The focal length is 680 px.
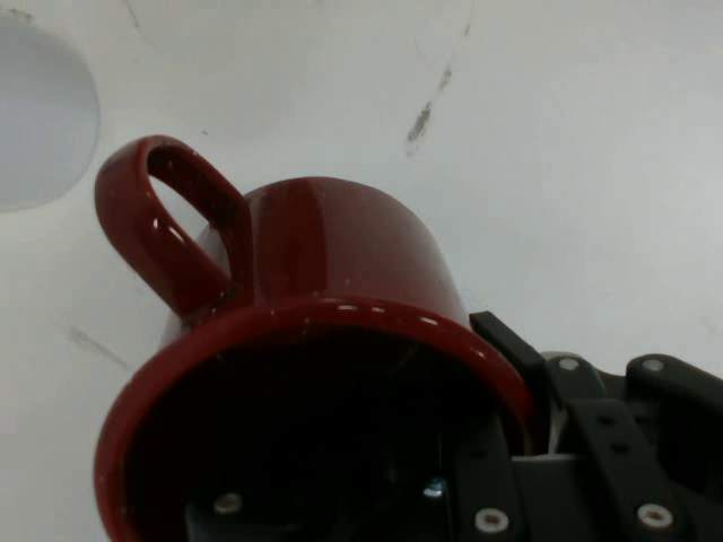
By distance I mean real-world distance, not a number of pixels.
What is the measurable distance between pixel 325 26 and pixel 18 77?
0.156m

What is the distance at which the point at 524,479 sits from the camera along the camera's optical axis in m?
0.111

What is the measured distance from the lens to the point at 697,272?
325 mm

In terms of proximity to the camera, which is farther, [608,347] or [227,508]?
[608,347]

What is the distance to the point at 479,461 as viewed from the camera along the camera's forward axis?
11.1cm

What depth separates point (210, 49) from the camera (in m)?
0.354

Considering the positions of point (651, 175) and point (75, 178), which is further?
point (75, 178)

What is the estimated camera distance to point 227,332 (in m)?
0.121

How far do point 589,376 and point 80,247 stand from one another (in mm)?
308

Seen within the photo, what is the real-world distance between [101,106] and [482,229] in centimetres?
21.1

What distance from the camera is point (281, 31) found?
1.140 feet

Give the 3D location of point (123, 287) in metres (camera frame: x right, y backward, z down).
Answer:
(-0.129, -0.371, 0.009)

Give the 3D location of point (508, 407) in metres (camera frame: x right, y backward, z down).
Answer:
(0.030, -0.138, 0.028)

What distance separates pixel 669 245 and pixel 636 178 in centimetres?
3.5

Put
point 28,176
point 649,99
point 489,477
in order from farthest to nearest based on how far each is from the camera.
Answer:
1. point 28,176
2. point 649,99
3. point 489,477

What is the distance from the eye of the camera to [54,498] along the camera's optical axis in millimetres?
387

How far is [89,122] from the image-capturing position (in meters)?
0.365

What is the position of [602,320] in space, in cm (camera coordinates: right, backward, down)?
(11.7, -33.4, 2.4)

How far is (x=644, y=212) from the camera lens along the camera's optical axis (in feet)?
1.072

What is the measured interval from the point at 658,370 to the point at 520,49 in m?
0.225

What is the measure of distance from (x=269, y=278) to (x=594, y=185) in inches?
9.44

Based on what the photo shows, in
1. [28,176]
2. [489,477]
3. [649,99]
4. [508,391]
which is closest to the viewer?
[489,477]
